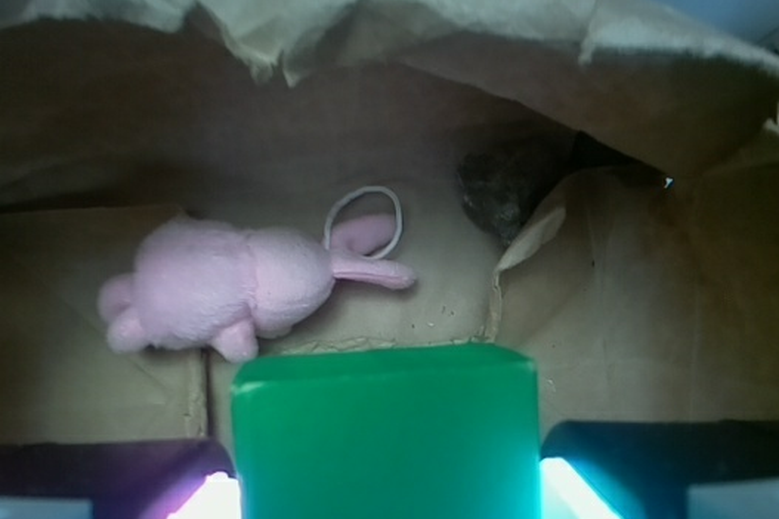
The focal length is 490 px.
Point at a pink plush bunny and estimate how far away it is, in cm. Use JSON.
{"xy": [220, 284], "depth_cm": 16.6}
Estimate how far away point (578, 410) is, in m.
0.204
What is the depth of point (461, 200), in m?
0.214
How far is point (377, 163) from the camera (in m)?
0.204
